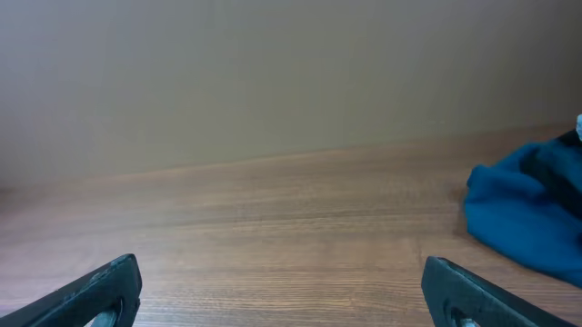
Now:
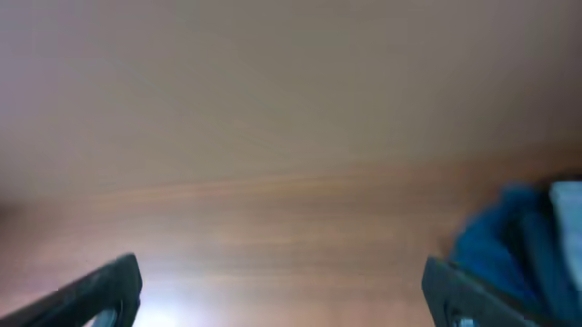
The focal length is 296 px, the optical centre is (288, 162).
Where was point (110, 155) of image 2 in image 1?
[110, 125]
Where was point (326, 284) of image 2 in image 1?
[317, 227]
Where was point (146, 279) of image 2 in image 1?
[113, 233]
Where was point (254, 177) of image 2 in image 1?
[250, 157]
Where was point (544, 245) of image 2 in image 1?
[575, 162]
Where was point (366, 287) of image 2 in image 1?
[366, 227]
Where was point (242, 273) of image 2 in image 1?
[221, 224]
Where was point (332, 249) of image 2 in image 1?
[327, 200]
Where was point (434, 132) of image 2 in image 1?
[436, 99]
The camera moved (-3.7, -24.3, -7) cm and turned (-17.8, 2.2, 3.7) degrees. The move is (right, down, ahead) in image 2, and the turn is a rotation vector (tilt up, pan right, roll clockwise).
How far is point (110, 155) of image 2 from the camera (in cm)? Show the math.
Match in image 1: (110, 125)
Lens distortion: small
Without the rotation = (110, 125) rotated by (17.8, -2.2, -3.7) degrees = (72, 36)
Parallax in y = 36 − 155 = -119 px
Pixels from centre = 36 − 162 = -126 px
Depth = (focal length × move down − pixels from centre × move ahead) / parallax = (296 × (-24.3) − (-126) × (-7)) / (-119) = (-7192.8 − 882) / (-119) = -8074.8 / (-119) = 67.9 cm
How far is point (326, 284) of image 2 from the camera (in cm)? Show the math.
Match in image 1: (317, 227)
Lens distortion: small
Without the rotation = (317, 227) rotated by (17.8, -2.2, -3.7) degrees = (306, 132)
Parallax in y = 132 − 284 = -152 px
Pixels from centre = 132 − 162 = -30 px
Depth = (focal length × move down − pixels from centre × move ahead) / parallax = (296 × (-24.3) − (-30) × (-7)) / (-152) = (-7192.8 − 210) / (-152) = -7402.8 / (-152) = 48.7 cm
